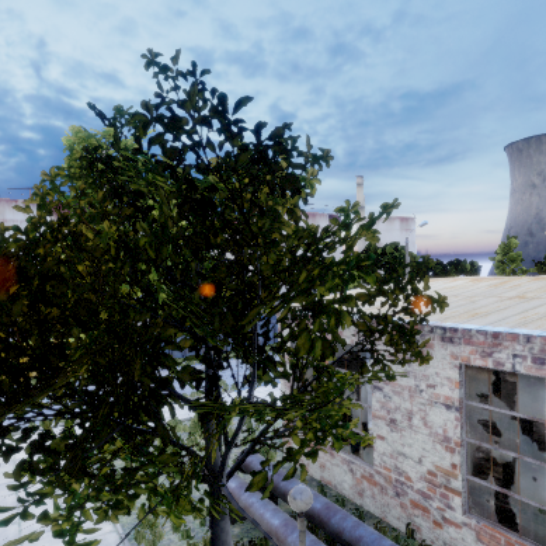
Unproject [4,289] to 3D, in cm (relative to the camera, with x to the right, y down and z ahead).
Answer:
(-206, 14, 360)

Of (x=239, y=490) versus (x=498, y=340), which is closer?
(x=498, y=340)

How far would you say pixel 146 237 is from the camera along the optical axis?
10.7 ft

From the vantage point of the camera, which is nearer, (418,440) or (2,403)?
(2,403)

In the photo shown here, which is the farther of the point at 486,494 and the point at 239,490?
the point at 486,494

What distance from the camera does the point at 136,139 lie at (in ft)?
19.1

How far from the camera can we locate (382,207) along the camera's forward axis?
329 cm

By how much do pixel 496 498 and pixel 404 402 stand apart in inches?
165

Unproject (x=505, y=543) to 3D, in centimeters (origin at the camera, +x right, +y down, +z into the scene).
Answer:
(435, 506, 785)

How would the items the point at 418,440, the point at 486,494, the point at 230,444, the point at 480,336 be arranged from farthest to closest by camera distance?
the point at 486,494 > the point at 418,440 > the point at 480,336 > the point at 230,444

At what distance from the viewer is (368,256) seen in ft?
12.5

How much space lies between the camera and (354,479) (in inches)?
456

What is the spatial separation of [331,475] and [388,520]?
2.24 meters

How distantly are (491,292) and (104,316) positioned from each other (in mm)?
10223

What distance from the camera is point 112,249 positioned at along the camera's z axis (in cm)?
693

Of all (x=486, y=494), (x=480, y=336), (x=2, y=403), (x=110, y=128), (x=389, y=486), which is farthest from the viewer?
(x=110, y=128)

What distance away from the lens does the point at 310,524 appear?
33.0 ft

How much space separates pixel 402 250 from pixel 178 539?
53.1m

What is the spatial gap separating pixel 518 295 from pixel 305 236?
28.9 ft

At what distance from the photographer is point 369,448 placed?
13.9 meters

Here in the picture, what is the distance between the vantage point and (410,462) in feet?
32.3

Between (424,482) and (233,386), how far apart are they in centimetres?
1556

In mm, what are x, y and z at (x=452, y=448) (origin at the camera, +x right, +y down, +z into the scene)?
(3714, 3623, 8840)
